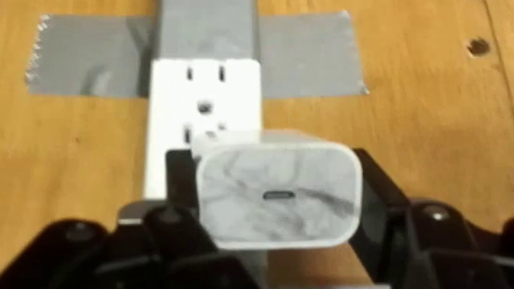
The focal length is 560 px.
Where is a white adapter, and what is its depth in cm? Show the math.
Position in the image: (279, 227)
Edges: (197, 191), (361, 191)
Size in the image = 361 − 197 = 164 px
Actual size ≈ 4.3 cm
Distance = focal length × actual size ÷ size in the image = 560 × 4.3 ÷ 164 = 14.7 cm
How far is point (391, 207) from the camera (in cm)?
13.1
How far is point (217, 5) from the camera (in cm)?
25.1
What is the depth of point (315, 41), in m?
0.276
